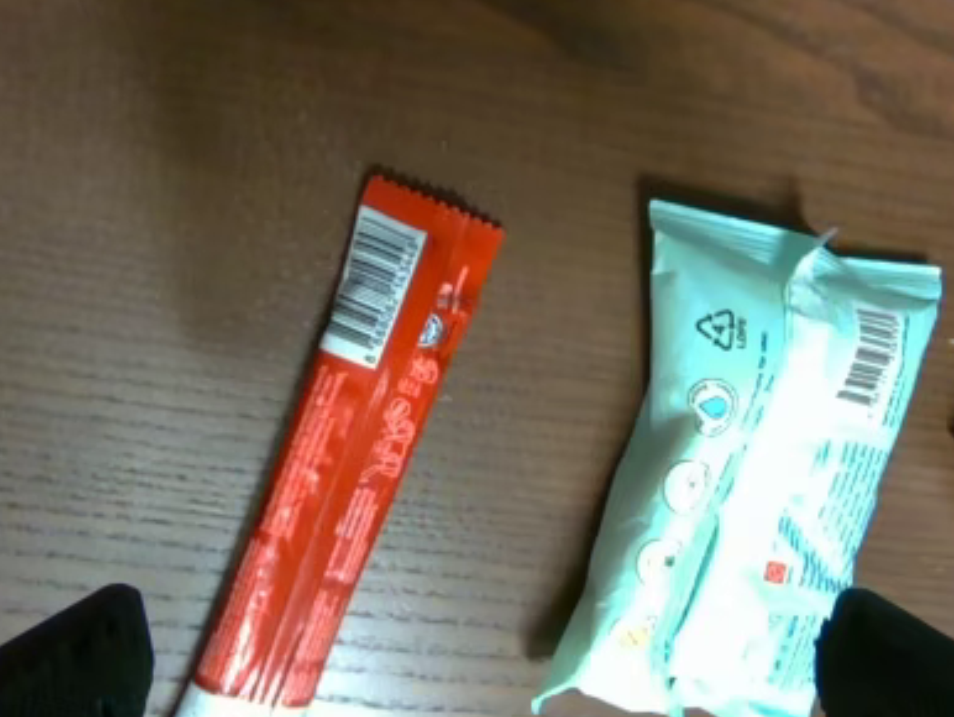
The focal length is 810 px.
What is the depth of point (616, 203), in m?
0.194
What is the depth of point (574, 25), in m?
0.185
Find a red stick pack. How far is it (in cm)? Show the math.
Pixel: (418, 258)
Edges: (271, 487), (380, 527)
Apparent size = √((380 − 271)² + (527 − 487)²) = 116 px
Actual size ≈ 2.7 cm
Depth = focal length × actual size ÷ apparent size = 810 × 2.7 ÷ 116 = 18.9 cm
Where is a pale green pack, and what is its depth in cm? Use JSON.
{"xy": [794, 327], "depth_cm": 18.3}
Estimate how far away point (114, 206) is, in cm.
17.1
